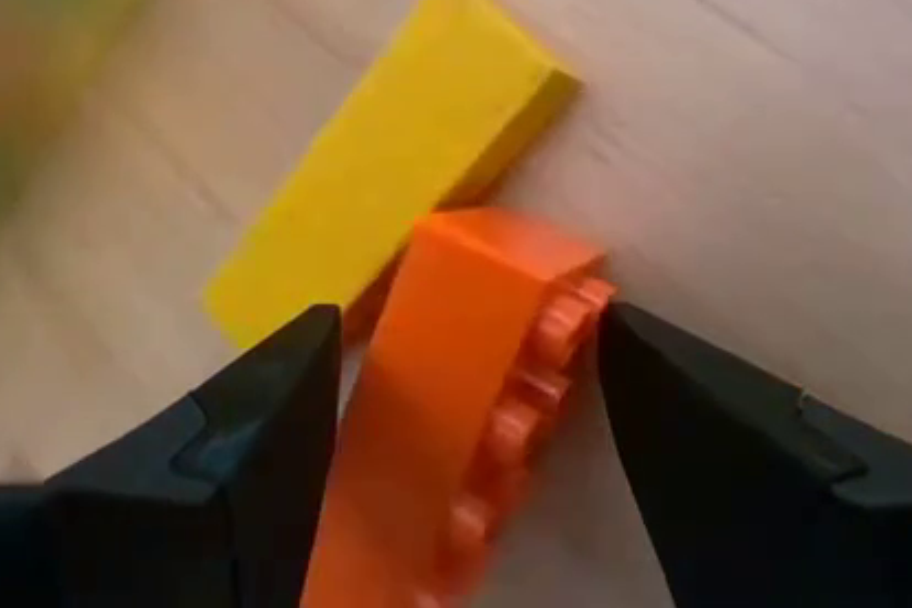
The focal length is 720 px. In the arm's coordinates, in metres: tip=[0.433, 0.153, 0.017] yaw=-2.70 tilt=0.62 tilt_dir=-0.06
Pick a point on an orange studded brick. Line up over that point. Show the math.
Orange studded brick: pixel (470, 404)
Where the gripper would land: (485, 337)
Gap right in the picture: about 0.005 m (as if seen from straight overhead; perspective puts the point's pixel left of the landing spot)
Gap up in the picture: about -0.006 m
Picture right, in the arm's axes = (cos(yaw), sin(yaw)) = (cos(-2.70), sin(-2.70)) = (-0.904, -0.427)
Picture up, in the arm's axes = (-sin(yaw), cos(yaw)) = (0.427, -0.904)
Move = gap right * picture right + gap up * picture up = 0.005 * (-0.904, -0.427) + (-0.006) * (0.427, -0.904) = (-0.007, 0.003) m
New position = tip + move = (0.433, 0.153) + (-0.007, 0.003) = (0.426, 0.156) m
Length of the move = sqrt((-0.007)^2 + 0.003^2) = 0.008 m
Already lined up (within 0.02 m)? 0.008 < 0.02, so yes
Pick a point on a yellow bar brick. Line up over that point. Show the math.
Yellow bar brick: pixel (382, 183)
Where the gripper would land: (485, 337)
Gap right in the picture: about -0.019 m
Gap up in the picture: about 0.023 m
Picture right, in the arm's axes = (cos(yaw), sin(yaw)) = (cos(-2.70), sin(-2.70)) = (-0.904, -0.427)
Picture up, in the arm's axes = (-sin(yaw), cos(yaw)) = (0.427, -0.904)
Move = gap right * picture right + gap up * picture up = -0.019 * (-0.904, -0.427) + 0.023 * (0.427, -0.904) = (0.027, -0.013) m
New position = tip + move = (0.433, 0.153) + (0.027, -0.013) = (0.460, 0.140) m
Length of the move = sqrt(0.027^2 + (-0.013)^2) = 0.030 m
Already lined up (within 0.02 m)? 0.030 >= 0.02, so no
